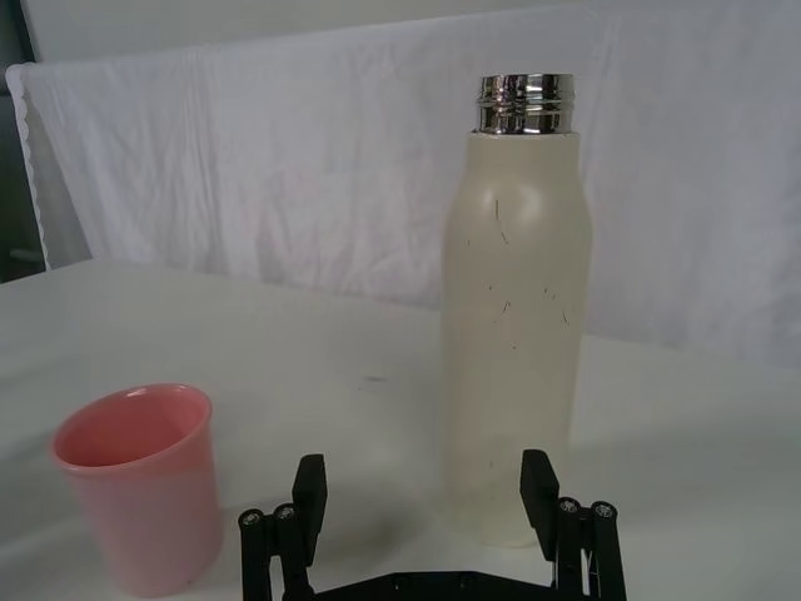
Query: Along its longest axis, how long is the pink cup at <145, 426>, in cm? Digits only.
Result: 9.9
